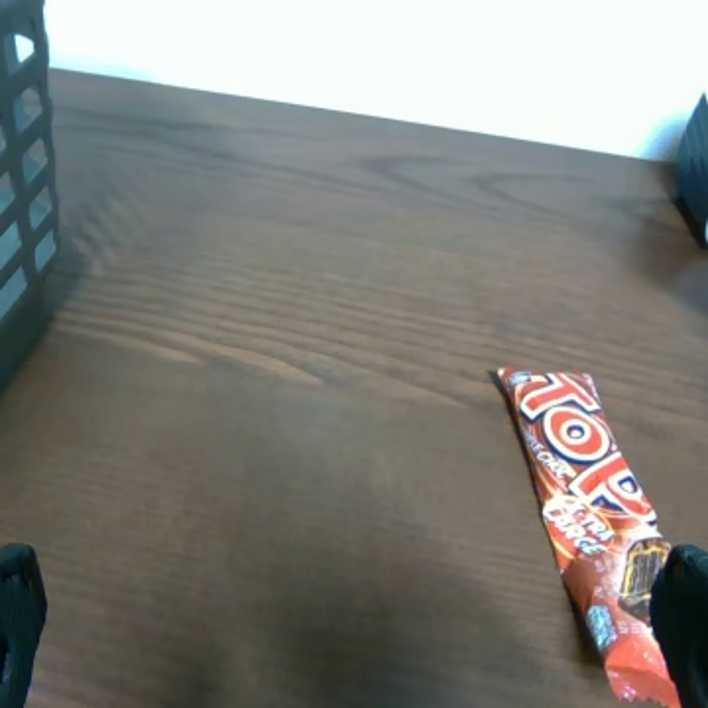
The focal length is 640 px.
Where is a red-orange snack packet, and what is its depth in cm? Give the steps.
Position in the image: (610, 549)
Edge pixels: (554, 548), (654, 516)
Apparent size = √((654 − 554)² + (548 − 516)²) = 105 px
Physical size ≈ 4.1 cm
Depth = focal length × physical size / apparent size = 640 × 4.1 / 105 = 25.0 cm
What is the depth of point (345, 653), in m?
0.225
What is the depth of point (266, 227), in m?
0.424
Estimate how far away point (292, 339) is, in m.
0.345
